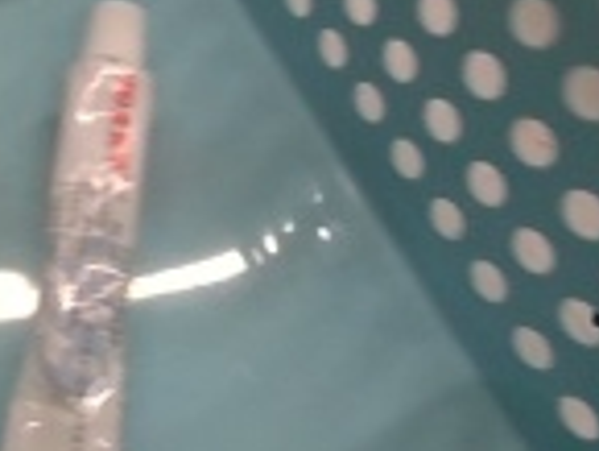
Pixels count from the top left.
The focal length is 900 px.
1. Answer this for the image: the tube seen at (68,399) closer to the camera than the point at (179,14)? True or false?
True
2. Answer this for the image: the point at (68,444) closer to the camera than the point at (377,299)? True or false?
True
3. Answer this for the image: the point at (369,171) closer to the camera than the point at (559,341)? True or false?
False
